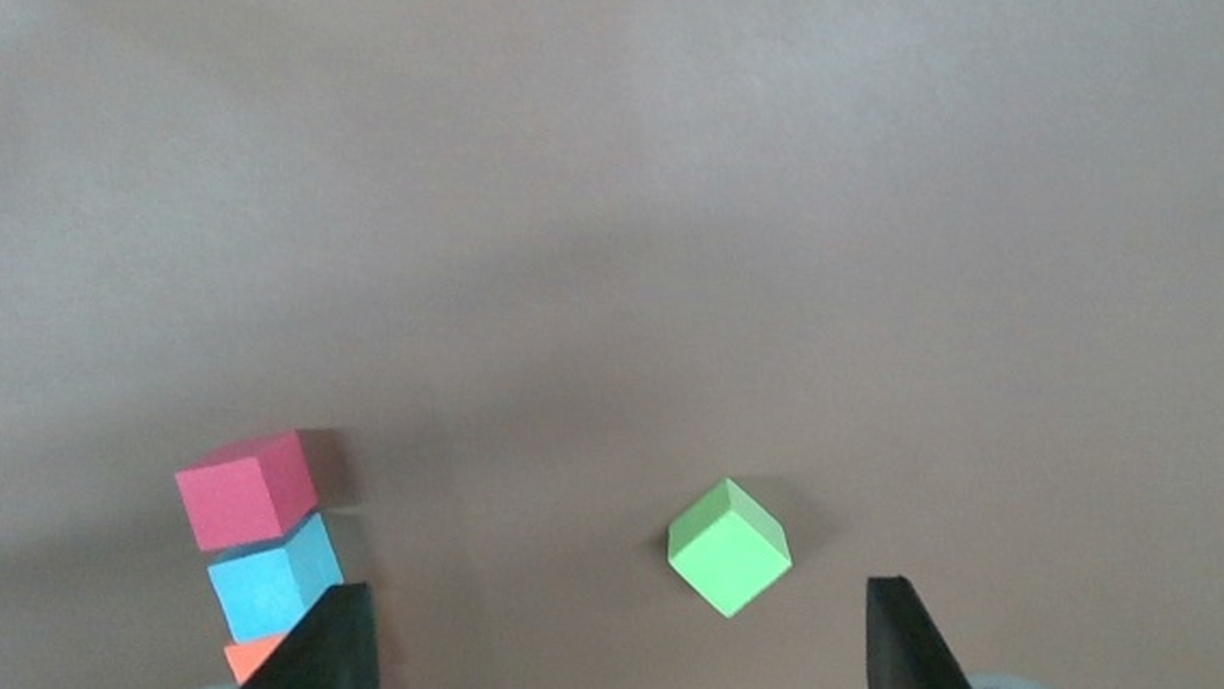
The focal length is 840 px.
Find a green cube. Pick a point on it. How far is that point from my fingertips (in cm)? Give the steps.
Where the fingertips would meet: at (624, 591), depth ≈ 16.4 cm
Green cube: at (729, 552), depth ≈ 56.5 cm
Forward = object depth - fingertip depth = 56.5 - 16.4 = 40.1 cm
Right of the fingertips ≈ 4.4 cm
Down from the fingertips ≈ 12.0 cm
Straight-line distance = √(forward² + right² + down²) = √(40.1² + 4.4² + 12.0²) = 42.1 cm
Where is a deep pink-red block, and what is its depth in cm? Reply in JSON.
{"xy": [251, 489], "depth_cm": 56.4}
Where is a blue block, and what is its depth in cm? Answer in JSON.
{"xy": [270, 584], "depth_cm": 57.3}
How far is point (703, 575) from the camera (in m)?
0.567
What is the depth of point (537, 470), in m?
0.623
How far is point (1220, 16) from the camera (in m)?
0.558
